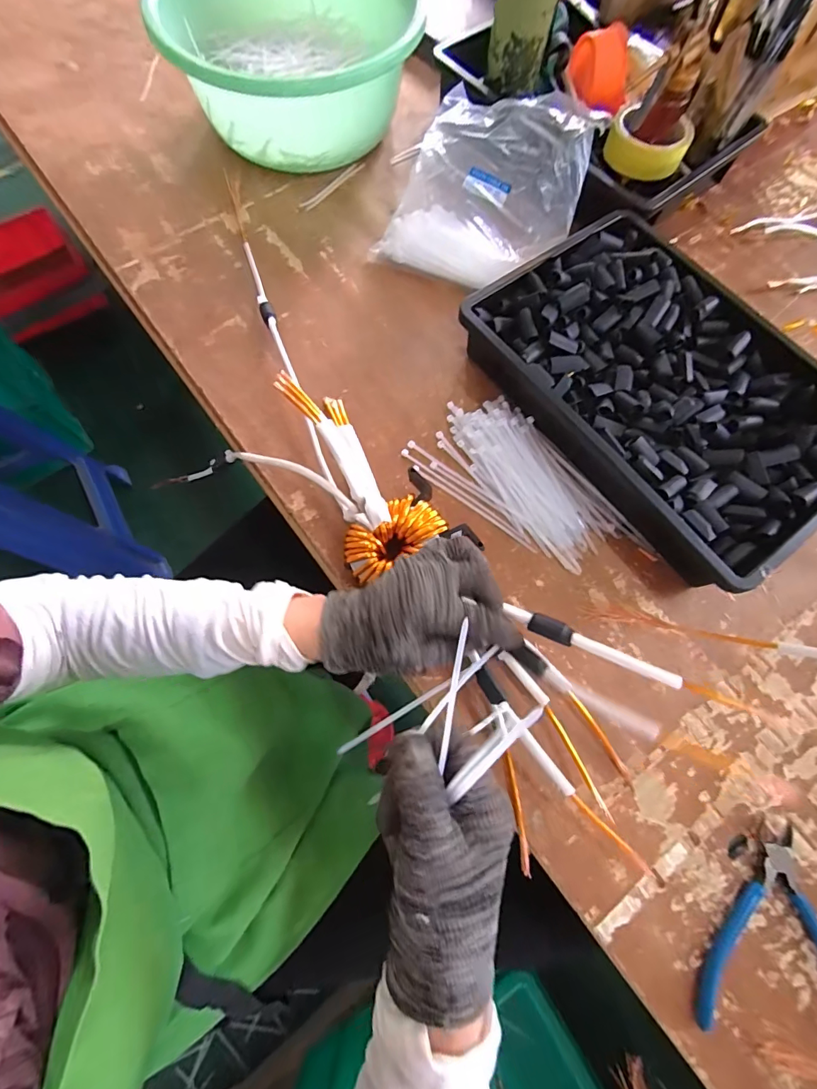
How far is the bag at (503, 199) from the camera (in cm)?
52.6
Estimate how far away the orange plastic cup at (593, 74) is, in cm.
58.3
